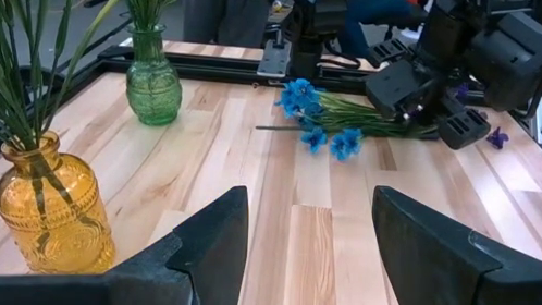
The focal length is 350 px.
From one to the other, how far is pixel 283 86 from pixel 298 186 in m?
0.271

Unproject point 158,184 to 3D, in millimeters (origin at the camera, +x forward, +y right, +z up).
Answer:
(404, -128, -36)

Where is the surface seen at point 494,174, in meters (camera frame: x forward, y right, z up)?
(0.452, 0.293, -0.029)

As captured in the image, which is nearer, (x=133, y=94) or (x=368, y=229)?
(x=368, y=229)

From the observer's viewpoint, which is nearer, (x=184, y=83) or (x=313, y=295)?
(x=313, y=295)

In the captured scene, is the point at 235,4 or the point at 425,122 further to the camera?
the point at 235,4

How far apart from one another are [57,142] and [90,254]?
3.59 inches

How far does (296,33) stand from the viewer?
1.874 ft

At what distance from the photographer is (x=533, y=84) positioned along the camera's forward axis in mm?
317

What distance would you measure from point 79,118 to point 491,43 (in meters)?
0.521

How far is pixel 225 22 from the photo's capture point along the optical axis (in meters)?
1.406

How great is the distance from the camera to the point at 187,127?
1.659 ft

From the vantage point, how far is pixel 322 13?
536 mm

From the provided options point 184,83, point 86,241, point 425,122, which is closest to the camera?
point 86,241

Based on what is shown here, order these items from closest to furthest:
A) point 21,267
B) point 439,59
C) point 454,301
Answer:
point 454,301 < point 21,267 < point 439,59

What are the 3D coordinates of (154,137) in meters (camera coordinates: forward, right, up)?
(0.480, -0.158, 0.020)

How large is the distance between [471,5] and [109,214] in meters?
0.409

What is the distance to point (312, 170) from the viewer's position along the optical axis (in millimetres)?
441

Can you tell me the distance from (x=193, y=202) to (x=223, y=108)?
0.214m

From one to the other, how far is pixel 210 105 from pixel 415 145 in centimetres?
31.7

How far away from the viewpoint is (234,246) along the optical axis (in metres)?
0.086

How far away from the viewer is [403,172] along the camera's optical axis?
446mm

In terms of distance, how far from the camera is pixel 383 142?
0.503m
